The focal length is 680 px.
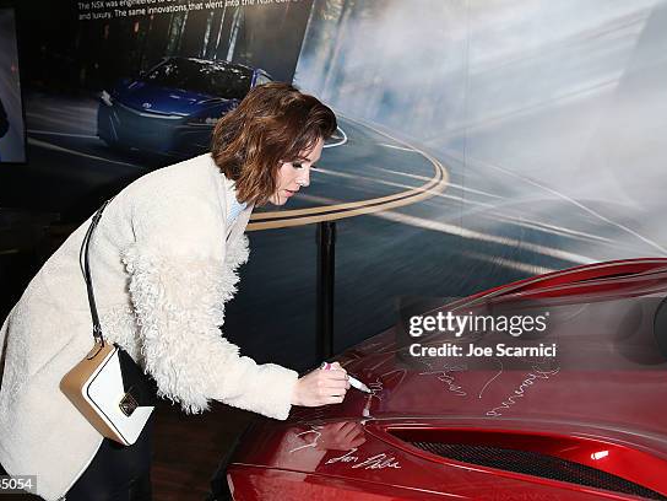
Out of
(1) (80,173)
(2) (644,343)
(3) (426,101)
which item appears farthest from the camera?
(1) (80,173)

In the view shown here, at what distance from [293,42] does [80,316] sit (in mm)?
2587

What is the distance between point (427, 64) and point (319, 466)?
2515 mm

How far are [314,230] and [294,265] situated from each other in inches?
8.5

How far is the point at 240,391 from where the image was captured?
108cm

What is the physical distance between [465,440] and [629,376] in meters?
0.35

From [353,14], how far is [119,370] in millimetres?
2574

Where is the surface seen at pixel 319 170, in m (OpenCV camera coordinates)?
(-0.07, -0.42, 3.52)

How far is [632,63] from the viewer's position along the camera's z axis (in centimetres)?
286

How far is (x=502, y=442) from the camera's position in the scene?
1.07m

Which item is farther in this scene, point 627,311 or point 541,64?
point 541,64

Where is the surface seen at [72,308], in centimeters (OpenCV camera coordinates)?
(-48, 11, 124)

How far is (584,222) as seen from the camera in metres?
2.98

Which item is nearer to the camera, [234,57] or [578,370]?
[578,370]

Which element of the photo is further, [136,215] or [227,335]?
[227,335]

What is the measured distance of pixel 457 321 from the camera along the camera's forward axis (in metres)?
1.57

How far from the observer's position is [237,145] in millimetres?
1152

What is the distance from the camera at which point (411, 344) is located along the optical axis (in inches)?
58.7

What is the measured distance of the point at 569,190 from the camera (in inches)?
118

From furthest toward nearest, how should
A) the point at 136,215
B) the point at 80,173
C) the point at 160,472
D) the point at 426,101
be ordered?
the point at 80,173, the point at 426,101, the point at 160,472, the point at 136,215

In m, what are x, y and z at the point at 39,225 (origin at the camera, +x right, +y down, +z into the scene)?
(-1.46, -0.13, 3.38)

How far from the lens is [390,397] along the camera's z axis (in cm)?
123

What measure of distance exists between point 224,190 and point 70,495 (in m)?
0.69
